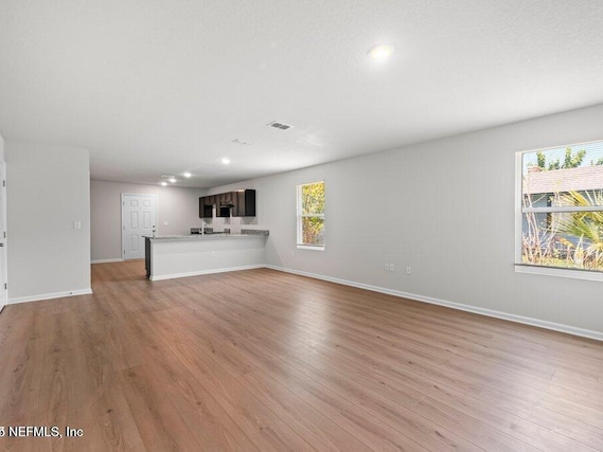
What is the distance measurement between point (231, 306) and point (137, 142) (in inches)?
114

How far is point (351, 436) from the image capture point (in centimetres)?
168

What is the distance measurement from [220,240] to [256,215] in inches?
55.9

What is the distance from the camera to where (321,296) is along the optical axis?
480 cm

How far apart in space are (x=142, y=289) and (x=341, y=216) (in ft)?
12.9

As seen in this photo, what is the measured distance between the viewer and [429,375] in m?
2.35

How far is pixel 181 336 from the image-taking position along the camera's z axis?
315 centimetres

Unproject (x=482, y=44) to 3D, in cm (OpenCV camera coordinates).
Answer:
(126, -126, 203)

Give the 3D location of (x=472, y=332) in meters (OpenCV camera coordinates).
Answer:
(1.90, 1.19, 3.25)

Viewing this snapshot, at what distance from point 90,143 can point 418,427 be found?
544 cm

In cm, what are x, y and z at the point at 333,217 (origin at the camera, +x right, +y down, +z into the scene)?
(66, -18, 602)

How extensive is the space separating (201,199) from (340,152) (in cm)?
655

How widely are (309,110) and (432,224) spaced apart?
2.57 metres

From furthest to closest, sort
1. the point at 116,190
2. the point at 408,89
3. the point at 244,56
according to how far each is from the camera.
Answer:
1. the point at 116,190
2. the point at 408,89
3. the point at 244,56

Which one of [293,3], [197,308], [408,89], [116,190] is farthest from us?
[116,190]

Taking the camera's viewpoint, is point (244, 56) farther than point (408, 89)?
No

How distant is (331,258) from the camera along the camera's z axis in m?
6.06

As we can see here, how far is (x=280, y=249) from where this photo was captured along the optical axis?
7.39 meters

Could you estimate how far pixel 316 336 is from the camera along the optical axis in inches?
124

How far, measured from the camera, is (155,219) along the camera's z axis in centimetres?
956

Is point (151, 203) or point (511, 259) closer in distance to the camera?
point (511, 259)

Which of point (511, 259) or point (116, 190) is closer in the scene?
point (511, 259)

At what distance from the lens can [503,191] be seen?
12.1ft
